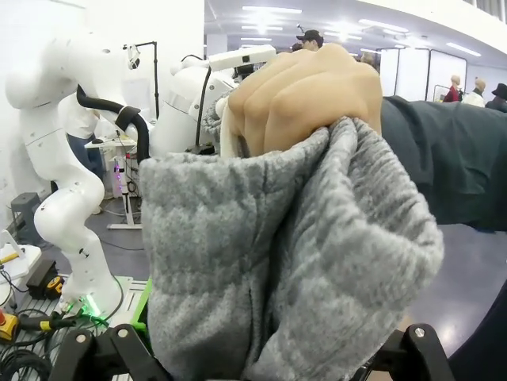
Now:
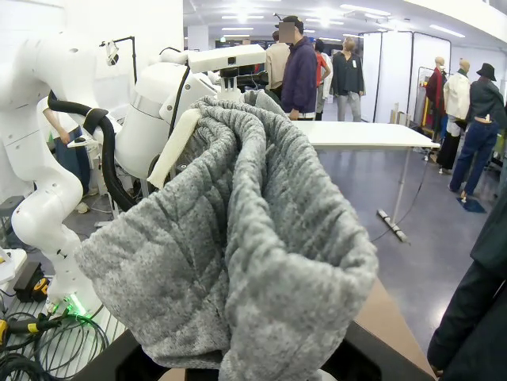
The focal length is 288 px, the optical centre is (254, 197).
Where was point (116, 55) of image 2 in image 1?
[137, 59]
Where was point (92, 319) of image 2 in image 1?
[106, 320]
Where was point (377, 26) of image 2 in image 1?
[395, 42]
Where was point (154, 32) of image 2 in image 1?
[174, 38]
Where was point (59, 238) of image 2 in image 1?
[81, 237]
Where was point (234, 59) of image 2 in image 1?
moved
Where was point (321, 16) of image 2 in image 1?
[339, 30]
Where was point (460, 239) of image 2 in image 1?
[470, 258]
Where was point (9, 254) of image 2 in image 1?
[23, 250]
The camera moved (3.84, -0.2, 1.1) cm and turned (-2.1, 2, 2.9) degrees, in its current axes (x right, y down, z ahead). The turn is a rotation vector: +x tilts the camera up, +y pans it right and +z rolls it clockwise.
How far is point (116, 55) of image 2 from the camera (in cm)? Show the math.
Match in image 1: (137, 59)
Lens distortion: too large to triangulate
Estimated depth: about 208.6 cm
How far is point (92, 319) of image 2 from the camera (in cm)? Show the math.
Match in image 1: (106, 320)
Lens distortion: too large to triangulate
Estimated depth: about 68.3 cm
